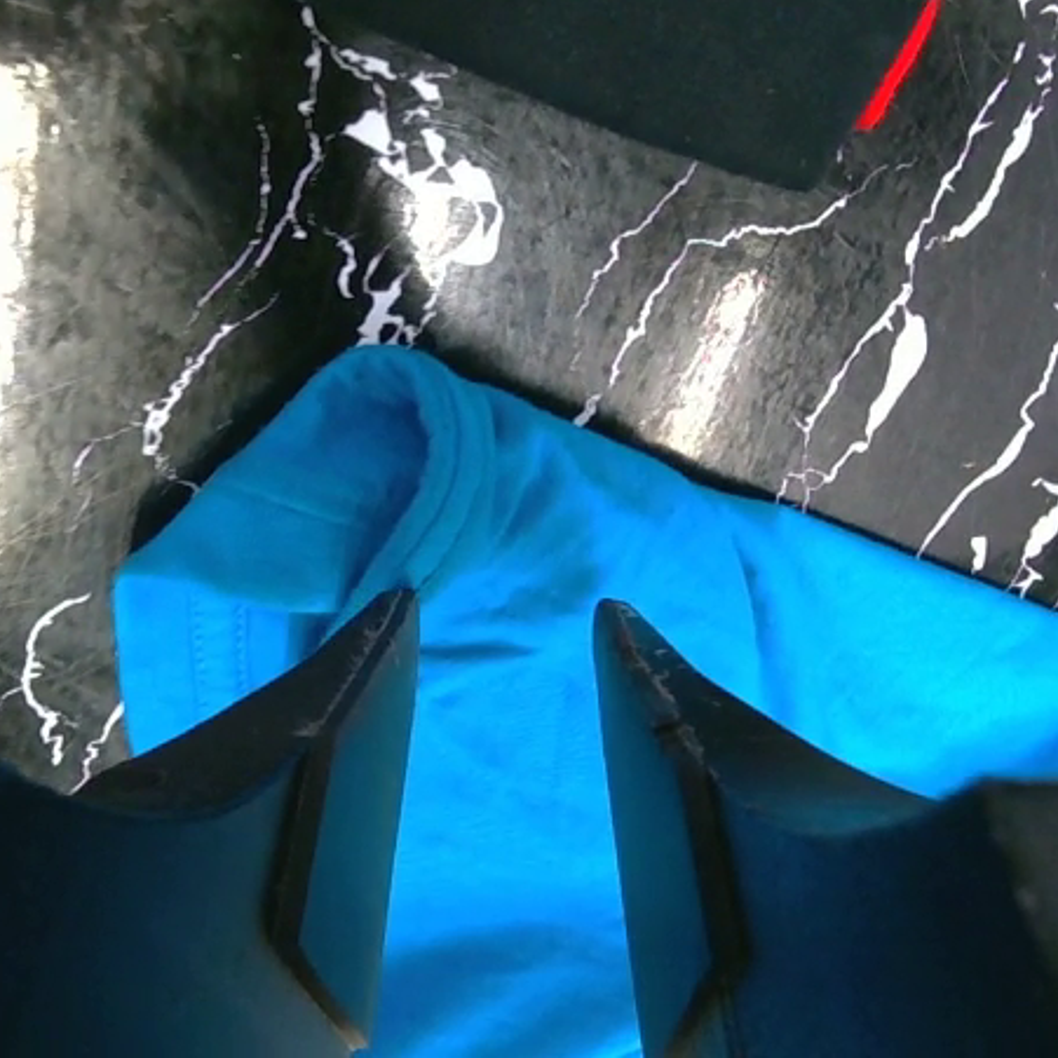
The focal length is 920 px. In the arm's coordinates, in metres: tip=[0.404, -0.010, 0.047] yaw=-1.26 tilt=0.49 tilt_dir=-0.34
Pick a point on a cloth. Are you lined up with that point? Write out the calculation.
Cloth: pixel (402, 472)
Where the gripper would land: (481, 577)
Offset right in the picture ~ -0.012 m
Offset up in the picture ~ 0.021 m
Picture right, in the arm's axes = (cos(yaw), sin(yaw)) = (cos(-1.26), sin(-1.26)) = (0.306, -0.952)
Picture up, in the arm's axes = (-sin(yaw), cos(yaw)) = (0.952, 0.306)
Move = offset right * picture right + offset up * picture up = -0.012 * (0.306, -0.952) + 0.021 * (0.952, 0.306) = (0.016, 0.018) m
Target = tip + move = (0.404, -0.010) + (0.016, 0.018) = (0.420, 0.008) m
Length of the move = sqrt(0.016**2 + 0.018**2) = 0.024 m
Lined up (within 0.02 m)? 0.024 >= 0.02, so no
